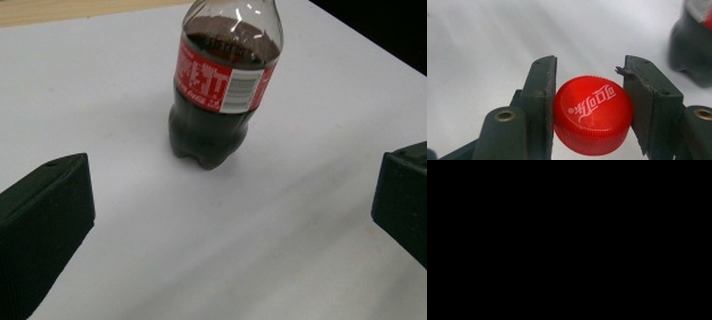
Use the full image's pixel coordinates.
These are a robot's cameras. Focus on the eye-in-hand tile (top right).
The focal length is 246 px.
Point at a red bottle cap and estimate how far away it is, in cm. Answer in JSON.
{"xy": [591, 114], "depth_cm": 8.5}
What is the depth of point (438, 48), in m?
0.24
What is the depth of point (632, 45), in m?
0.23
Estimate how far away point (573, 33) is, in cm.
24.3
